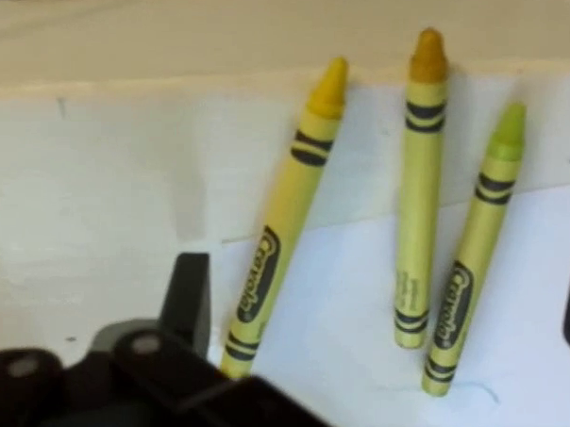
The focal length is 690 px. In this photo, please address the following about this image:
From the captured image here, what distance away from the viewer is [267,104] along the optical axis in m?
0.15

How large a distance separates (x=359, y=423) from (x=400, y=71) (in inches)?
4.64

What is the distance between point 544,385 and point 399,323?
6.5 centimetres

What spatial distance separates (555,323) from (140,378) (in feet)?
0.46

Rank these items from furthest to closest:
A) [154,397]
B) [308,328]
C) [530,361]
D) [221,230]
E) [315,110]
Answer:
1. [530,361]
2. [308,328]
3. [221,230]
4. [315,110]
5. [154,397]

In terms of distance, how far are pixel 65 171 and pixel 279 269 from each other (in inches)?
2.16

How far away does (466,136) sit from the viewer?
16.3 centimetres

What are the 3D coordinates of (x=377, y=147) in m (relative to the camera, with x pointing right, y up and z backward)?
(0.021, 0.015, -0.161)

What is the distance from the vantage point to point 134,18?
176 mm

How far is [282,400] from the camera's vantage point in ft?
0.31

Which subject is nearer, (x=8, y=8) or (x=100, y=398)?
(x=100, y=398)

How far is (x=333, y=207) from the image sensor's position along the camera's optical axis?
16.9 centimetres

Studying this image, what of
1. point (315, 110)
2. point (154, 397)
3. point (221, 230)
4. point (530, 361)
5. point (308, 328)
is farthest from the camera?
point (530, 361)

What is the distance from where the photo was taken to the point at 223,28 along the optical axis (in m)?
0.17

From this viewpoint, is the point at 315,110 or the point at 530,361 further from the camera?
the point at 530,361

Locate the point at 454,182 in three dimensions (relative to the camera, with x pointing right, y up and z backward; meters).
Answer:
(0.041, 0.008, -0.170)

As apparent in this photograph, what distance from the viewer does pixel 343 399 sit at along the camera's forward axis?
0.691ft

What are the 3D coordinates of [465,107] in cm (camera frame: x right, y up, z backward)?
(4.1, 2.4, -15.9)

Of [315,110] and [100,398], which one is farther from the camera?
[315,110]

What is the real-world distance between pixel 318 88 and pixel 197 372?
2.66 inches

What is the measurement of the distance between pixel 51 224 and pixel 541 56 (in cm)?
11.9

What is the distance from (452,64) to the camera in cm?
15.5

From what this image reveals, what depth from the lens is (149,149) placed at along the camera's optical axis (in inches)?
6.01
